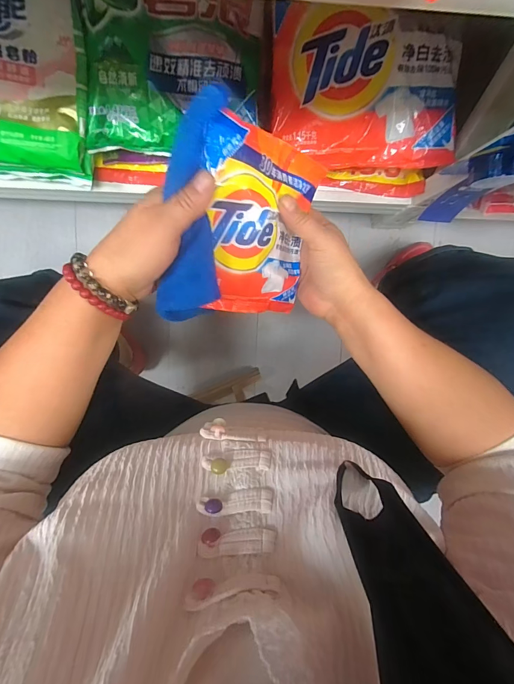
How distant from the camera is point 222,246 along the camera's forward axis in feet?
0.996

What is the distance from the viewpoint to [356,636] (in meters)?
0.168

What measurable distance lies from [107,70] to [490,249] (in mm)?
825

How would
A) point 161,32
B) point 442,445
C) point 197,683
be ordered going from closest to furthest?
1. point 197,683
2. point 442,445
3. point 161,32

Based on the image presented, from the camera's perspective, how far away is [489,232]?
0.750 meters

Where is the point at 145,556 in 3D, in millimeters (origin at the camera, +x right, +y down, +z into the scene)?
(-67, 129, 204)

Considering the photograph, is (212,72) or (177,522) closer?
(177,522)

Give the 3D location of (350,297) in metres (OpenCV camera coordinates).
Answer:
(0.089, -0.042, 0.322)

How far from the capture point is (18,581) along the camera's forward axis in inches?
7.16

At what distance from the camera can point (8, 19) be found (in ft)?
1.346

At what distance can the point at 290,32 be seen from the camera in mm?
439

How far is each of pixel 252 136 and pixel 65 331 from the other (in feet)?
0.735

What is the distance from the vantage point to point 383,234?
77.3 centimetres

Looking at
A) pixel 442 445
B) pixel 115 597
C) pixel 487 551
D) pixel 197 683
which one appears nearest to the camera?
pixel 197 683

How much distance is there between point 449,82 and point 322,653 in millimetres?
611

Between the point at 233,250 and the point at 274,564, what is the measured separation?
243mm

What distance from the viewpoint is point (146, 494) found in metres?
0.231

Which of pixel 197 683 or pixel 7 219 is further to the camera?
pixel 7 219

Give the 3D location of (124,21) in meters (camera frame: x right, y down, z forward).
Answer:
(-0.163, -0.395, 0.418)

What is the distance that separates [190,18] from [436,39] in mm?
313

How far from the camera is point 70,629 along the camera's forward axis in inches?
6.51

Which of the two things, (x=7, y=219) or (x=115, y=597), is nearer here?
(x=115, y=597)

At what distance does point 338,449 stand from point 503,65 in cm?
50.2
